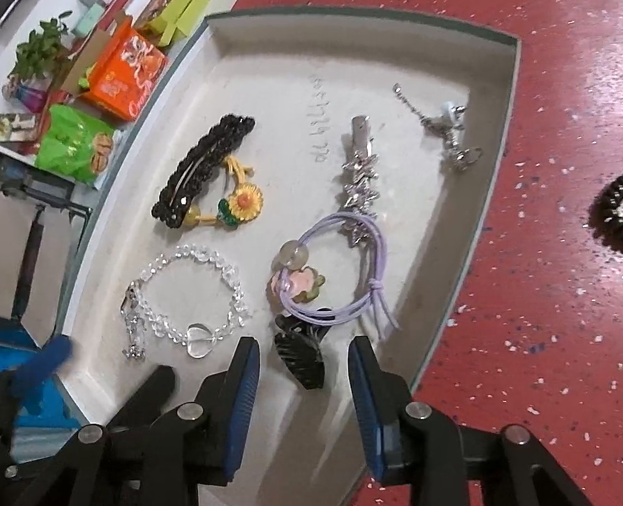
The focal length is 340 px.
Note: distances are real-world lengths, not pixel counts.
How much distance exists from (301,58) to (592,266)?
20.3 cm

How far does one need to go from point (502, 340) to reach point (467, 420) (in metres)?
0.038

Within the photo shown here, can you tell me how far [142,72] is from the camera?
1107 millimetres

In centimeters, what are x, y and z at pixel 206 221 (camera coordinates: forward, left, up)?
(18.4, 5.9, 1.8)

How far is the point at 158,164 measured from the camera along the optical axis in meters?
0.214

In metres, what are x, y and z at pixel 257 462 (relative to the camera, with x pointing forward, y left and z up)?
(0.148, 0.027, -0.108)

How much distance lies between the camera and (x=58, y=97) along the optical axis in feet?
3.125

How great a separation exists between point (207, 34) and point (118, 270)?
183mm

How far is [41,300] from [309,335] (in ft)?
3.432

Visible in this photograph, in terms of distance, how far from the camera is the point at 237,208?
0.173 m

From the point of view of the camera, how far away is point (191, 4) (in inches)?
45.54

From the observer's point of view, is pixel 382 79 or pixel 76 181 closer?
pixel 382 79

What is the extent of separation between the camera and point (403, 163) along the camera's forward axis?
15.5 centimetres

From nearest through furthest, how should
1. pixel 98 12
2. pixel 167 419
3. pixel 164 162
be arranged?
pixel 167 419
pixel 164 162
pixel 98 12

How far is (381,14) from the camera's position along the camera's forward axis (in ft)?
0.488

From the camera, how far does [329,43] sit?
0.594 ft

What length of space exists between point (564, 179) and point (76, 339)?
1.041 ft

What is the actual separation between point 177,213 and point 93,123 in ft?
4.074

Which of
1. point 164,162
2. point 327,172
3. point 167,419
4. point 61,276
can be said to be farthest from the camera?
point 61,276

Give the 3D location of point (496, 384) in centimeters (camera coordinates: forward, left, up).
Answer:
(12.3, -8.0, -5.6)

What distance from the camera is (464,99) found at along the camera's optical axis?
0.150m

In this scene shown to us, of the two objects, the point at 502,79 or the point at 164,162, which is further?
the point at 164,162

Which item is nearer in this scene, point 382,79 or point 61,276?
point 382,79
